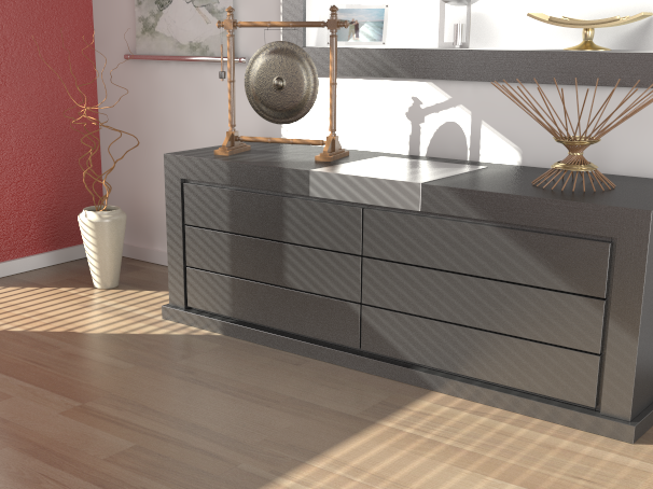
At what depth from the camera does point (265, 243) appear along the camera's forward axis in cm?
314

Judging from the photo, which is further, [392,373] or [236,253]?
[236,253]

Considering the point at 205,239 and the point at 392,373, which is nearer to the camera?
the point at 392,373

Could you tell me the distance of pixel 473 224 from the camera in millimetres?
2666

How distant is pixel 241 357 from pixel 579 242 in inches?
45.7

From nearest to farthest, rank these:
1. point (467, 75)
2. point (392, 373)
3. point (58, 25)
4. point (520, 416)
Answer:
point (520, 416), point (392, 373), point (467, 75), point (58, 25)

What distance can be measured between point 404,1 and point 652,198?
144cm

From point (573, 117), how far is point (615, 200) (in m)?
0.61

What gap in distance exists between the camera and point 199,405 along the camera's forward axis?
269cm

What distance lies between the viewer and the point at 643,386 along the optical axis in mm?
2535

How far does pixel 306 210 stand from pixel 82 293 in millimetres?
1248

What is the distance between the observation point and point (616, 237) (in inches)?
95.7

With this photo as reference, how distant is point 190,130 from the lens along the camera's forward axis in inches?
159

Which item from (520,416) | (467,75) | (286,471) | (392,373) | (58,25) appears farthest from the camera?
(58,25)

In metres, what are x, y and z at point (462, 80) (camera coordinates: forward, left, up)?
(3.22, -0.45, 0.54)

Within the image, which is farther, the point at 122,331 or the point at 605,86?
the point at 122,331

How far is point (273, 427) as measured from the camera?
255cm

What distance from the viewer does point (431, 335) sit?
281 centimetres

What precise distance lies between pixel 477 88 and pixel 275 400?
125 centimetres

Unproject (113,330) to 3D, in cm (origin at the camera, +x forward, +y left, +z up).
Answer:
(335, 75, -30)

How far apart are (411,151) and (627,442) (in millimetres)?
1336

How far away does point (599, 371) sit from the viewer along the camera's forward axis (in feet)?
8.29

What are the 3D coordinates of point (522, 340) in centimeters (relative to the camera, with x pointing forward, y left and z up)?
(264, -54, -27)
